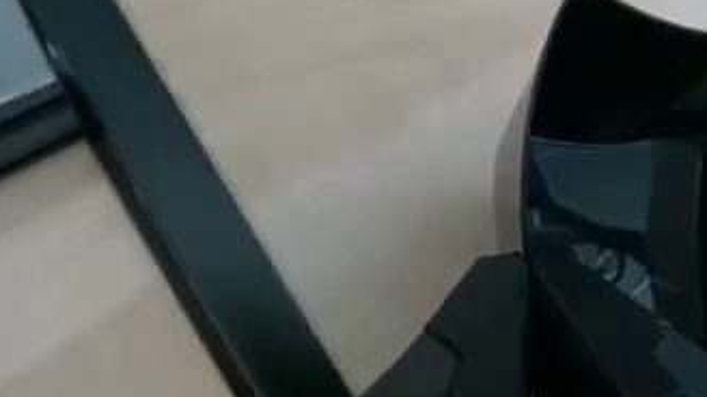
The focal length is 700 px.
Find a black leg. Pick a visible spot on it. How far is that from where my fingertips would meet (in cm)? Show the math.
Where the fingertips would meet: at (514, 265), depth ≈ 11.0 cm
Black leg: at (123, 137), depth ≈ 12.8 cm
Ahead = object depth − fingertip depth = 12.8 − 11.0 = 1.8 cm
Right of the fingertips ≈ -7.0 cm
Down from the fingertips ≈ -2.0 cm
Straight-line distance = √(ahead² + right² + down²) = √(1.8² + (-7.0)² + (-2.0)²) = 7.5 cm
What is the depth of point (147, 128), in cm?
12.9
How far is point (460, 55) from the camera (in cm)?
15.5
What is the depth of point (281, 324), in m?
0.12
